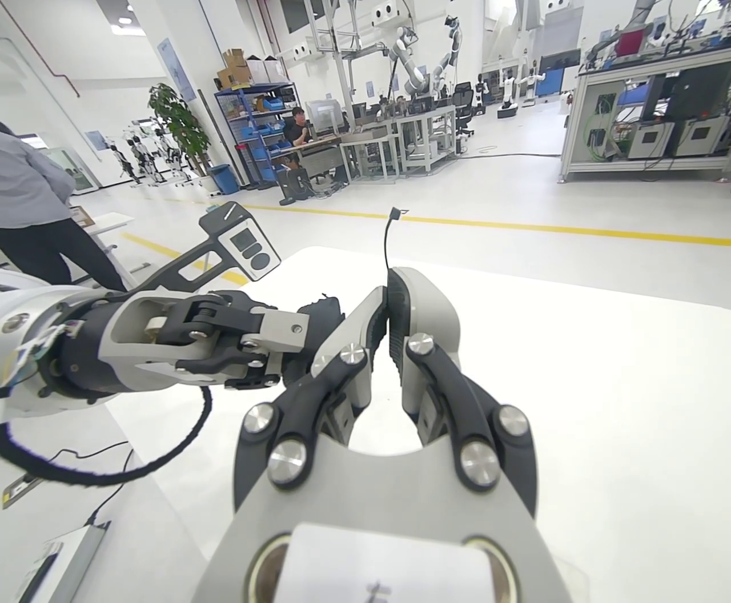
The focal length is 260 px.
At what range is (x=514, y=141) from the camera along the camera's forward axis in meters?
4.409

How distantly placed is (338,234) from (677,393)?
8.393ft

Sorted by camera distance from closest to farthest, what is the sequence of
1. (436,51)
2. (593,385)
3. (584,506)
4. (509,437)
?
(509,437)
(584,506)
(593,385)
(436,51)

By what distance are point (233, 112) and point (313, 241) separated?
351.0 cm

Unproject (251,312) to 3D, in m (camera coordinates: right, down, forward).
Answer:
(-0.082, 0.018, 0.153)

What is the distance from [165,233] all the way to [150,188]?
3429 millimetres

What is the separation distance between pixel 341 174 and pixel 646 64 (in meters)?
3.676

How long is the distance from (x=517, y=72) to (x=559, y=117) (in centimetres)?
147.8

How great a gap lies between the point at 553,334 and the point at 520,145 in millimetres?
4780

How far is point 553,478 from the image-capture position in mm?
267

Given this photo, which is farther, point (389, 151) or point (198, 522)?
point (389, 151)

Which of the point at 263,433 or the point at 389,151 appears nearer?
the point at 263,433

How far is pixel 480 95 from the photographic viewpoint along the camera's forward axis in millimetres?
5752

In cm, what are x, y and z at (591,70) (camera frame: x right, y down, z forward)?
(183.4, -190.4, 229.0)

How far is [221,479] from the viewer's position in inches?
12.46

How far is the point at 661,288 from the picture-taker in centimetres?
135.2

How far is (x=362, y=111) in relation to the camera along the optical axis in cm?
440.6

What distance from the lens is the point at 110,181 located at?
5.292 meters

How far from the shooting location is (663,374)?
328 mm

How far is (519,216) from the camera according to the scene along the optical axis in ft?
7.516

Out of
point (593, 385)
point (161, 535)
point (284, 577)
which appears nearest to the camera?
point (284, 577)

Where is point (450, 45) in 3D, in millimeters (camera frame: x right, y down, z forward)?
(984, -3668, 3956)

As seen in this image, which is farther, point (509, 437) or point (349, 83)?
point (349, 83)
